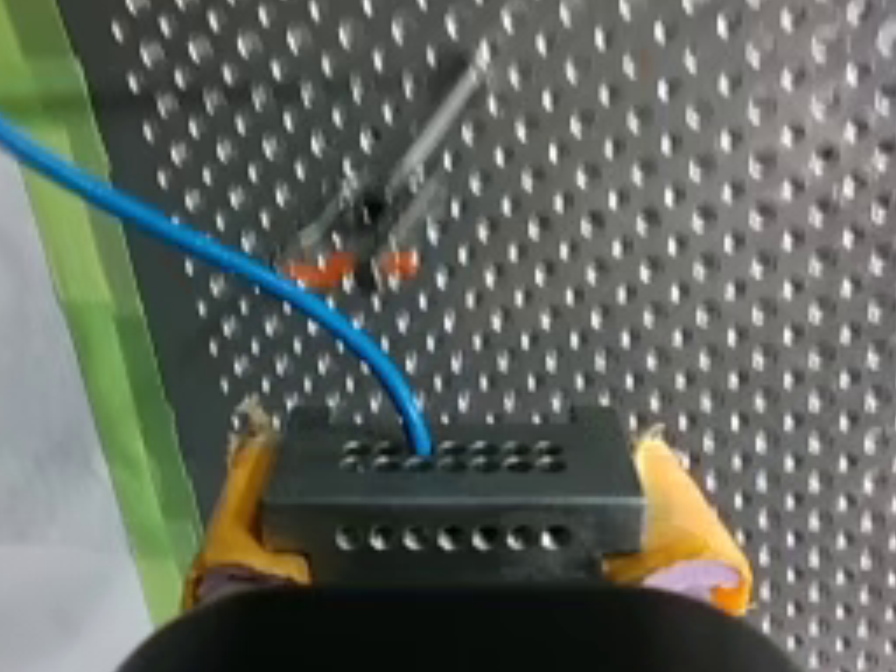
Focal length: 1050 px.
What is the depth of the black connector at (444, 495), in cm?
11.4
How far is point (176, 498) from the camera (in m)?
0.516
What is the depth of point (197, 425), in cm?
48.8
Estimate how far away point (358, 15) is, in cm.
37.4
